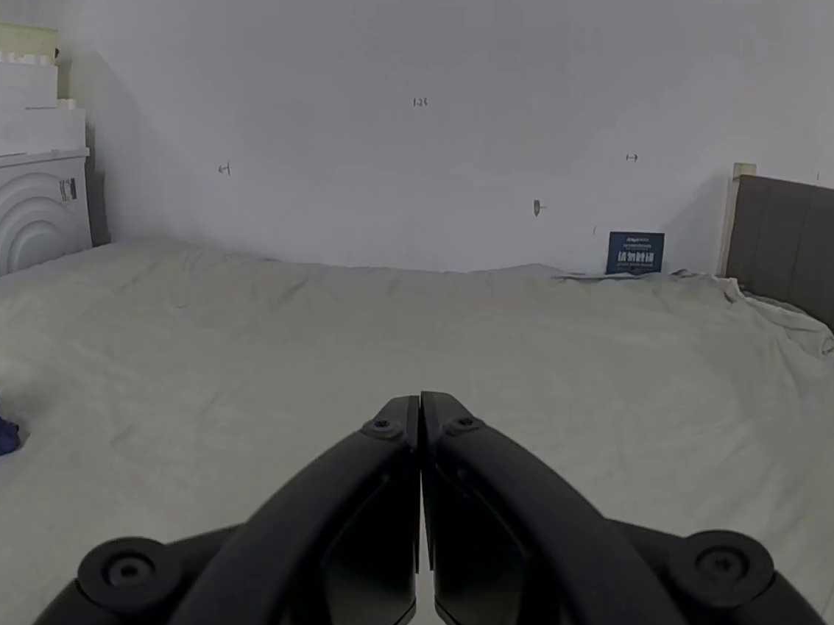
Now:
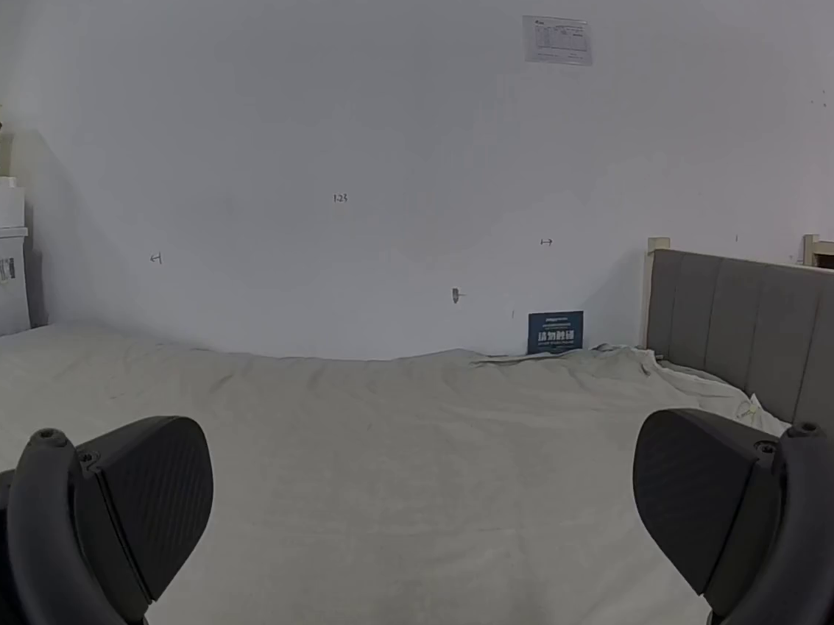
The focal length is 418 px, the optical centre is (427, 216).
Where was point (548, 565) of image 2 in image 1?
[651, 487]
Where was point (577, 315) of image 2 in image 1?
[658, 238]
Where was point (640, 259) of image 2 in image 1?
[724, 185]
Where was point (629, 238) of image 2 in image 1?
[714, 162]
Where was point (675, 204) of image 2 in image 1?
[760, 132]
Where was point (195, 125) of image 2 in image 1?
[265, 32]
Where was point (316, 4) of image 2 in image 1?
out of view
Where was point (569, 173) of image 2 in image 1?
[657, 89]
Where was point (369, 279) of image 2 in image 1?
[448, 188]
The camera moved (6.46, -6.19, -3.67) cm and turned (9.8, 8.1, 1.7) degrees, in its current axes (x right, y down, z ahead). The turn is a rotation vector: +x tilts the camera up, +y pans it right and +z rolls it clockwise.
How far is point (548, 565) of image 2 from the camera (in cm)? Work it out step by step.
In image 1: (651, 487)
Lens distortion: too large to triangulate
Estimated depth: about 36.3 cm
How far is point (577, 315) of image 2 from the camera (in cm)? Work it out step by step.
In image 1: (658, 238)
Lens distortion: too large to triangulate
Estimated depth: about 122.5 cm
